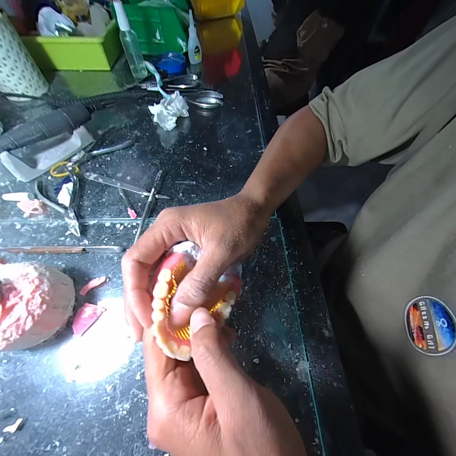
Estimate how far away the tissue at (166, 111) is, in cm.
35.3
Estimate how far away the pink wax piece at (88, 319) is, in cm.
19.5
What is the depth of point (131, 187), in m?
0.281
